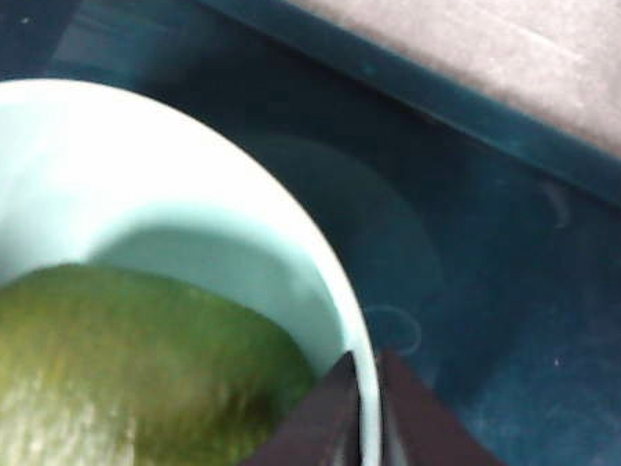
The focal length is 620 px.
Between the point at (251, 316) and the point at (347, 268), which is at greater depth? Of the point at (251, 316) and the point at (347, 268), the one farther from the camera is the point at (347, 268).
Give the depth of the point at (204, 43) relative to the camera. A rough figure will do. The depth of the point at (204, 43) is 0.17 metres.
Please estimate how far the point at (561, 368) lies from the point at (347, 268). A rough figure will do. Going straight from the point at (561, 368) to the point at (347, 268) covers 0.06 metres.
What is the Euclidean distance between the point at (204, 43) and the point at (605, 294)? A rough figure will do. Measured in 3D, the distance from the point at (204, 43) to the point at (605, 294) is 0.12 metres.
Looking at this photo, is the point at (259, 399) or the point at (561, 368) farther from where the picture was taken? Between the point at (561, 368) and the point at (259, 399), the one that lies farther from the camera is the point at (561, 368).
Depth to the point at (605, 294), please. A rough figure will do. Looking through the camera, the point at (605, 294) is about 0.14 metres away.
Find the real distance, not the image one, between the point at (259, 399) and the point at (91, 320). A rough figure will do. The direct distance between the point at (259, 399) and the point at (91, 320) works out to 0.04 metres.
